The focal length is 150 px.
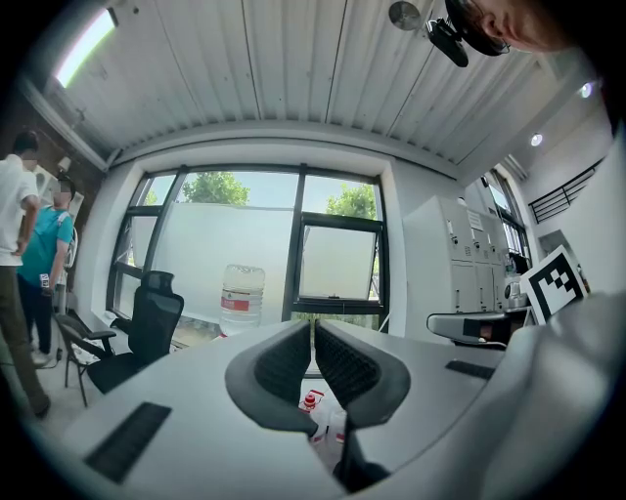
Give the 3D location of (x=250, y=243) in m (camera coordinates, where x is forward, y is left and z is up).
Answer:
(1.548, 0.677, 0.058)

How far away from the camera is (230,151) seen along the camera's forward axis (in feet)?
5.037

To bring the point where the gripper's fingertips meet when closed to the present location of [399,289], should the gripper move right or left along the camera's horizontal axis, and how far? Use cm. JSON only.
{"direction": "right", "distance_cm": 79.5}

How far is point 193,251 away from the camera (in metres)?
1.470

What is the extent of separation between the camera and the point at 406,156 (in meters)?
1.547

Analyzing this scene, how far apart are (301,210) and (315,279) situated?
2.507 ft

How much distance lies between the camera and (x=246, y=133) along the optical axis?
1396 mm

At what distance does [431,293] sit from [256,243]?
1651 millimetres

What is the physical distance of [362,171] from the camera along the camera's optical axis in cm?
179.3

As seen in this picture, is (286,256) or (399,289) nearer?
(399,289)

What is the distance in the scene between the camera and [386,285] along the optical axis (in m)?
1.411

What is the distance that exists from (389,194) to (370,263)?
84.0 cm

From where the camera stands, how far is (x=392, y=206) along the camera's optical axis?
1.491 m

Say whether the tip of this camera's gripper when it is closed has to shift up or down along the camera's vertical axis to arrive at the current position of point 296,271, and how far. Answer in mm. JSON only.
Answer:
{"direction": "down", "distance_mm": 164}

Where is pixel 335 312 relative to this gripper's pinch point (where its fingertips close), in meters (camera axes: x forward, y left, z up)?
(1.213, -0.199, -0.542)

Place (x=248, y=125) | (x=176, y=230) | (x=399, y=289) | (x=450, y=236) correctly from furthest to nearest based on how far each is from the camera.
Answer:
(x=176, y=230), (x=248, y=125), (x=399, y=289), (x=450, y=236)

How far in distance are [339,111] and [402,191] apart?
116.9cm

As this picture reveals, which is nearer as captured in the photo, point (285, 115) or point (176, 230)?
point (285, 115)

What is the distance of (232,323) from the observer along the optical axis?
72.0 cm

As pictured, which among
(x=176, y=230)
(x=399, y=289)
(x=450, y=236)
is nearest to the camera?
(x=450, y=236)

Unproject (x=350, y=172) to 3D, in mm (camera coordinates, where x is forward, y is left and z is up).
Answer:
(1841, -509, 1039)

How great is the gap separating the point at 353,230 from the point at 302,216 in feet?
2.050

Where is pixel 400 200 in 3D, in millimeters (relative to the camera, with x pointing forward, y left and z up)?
(1398, -928, 514)

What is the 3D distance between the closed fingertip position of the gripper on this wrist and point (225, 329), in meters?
0.891

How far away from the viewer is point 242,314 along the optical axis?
73.4 cm

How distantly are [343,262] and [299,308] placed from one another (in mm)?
707
